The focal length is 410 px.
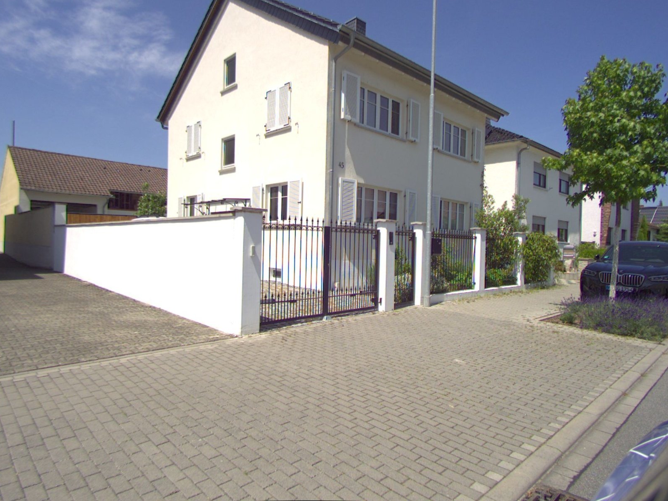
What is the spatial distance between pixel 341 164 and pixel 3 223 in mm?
26233

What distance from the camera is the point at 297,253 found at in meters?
12.1

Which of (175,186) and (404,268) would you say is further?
(175,186)

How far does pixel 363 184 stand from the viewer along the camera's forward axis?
41.2ft

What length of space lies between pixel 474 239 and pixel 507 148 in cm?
1162

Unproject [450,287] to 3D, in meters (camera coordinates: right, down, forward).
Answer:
(2.90, 0.87, 10.58)

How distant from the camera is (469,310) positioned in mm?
9120

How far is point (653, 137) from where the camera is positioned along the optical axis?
8356mm

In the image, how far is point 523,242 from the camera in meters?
13.6

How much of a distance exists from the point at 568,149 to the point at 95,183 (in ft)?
84.3

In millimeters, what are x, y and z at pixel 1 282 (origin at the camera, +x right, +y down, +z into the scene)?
(-9199, 856, 10972)

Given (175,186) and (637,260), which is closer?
(637,260)

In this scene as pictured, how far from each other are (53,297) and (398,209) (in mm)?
9965

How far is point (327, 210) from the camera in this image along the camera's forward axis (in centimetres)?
1132

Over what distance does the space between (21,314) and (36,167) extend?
72.6 ft

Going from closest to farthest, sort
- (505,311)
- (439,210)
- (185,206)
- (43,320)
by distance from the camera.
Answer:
(43,320) < (505,311) < (439,210) < (185,206)

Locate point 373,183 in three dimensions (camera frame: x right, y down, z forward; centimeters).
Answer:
(117, -196, 1269)

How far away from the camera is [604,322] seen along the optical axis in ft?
26.0

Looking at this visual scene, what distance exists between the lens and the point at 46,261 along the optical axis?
16.0 metres

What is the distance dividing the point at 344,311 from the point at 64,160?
26921mm

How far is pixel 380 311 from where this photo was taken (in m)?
8.39

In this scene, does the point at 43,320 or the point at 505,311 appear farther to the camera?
the point at 505,311

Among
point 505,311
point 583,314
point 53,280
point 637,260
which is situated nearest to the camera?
point 583,314
